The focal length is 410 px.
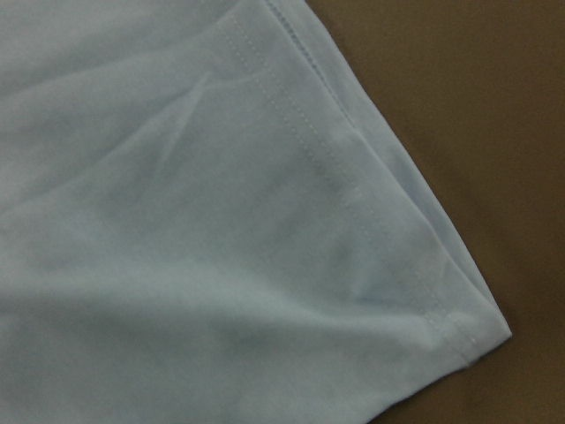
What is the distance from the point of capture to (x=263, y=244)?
153 millimetres

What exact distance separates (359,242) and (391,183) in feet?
0.08

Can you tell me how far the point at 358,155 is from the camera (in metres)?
0.15

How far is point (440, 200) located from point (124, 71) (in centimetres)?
13.2

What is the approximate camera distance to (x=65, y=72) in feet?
0.53

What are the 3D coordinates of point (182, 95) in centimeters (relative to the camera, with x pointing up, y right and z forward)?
(4.5, -4.0, 16.0)

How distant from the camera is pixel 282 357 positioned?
5.88 inches

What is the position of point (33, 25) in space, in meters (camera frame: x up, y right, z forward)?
(0.075, -0.101, 0.164)

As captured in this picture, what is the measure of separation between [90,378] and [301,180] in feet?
0.36

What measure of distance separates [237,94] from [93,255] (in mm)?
83

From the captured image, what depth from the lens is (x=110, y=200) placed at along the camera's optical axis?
157mm

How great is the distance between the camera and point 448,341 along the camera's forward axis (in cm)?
14.6

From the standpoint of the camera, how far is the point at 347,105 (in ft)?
0.51

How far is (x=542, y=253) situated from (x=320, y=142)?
91mm

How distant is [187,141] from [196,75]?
2.7 centimetres

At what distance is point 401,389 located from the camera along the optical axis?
14.6 centimetres

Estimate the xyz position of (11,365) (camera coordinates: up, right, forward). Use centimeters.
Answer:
(-5.9, -10.4, 15.5)

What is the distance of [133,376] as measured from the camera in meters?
0.15
